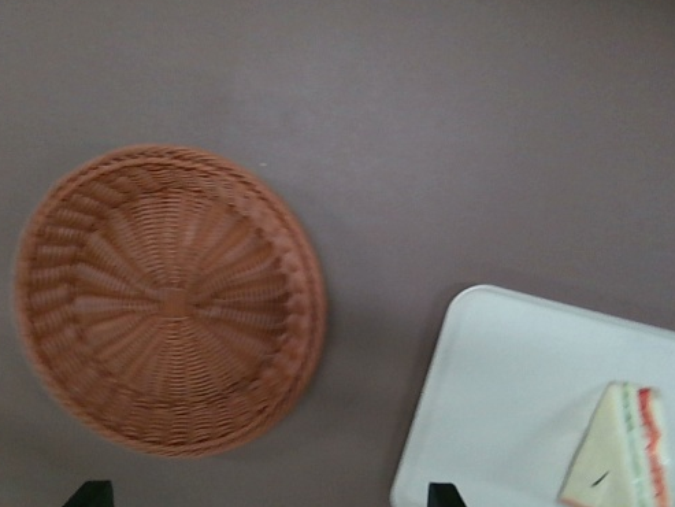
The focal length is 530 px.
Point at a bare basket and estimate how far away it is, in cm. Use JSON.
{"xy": [167, 298], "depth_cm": 53.1}
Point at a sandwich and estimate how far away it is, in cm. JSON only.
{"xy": [625, 456], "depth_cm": 49.1}
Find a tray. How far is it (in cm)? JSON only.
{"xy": [489, 395], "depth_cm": 54.7}
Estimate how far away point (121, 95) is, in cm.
50.5
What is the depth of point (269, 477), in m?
0.579
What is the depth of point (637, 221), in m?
0.507
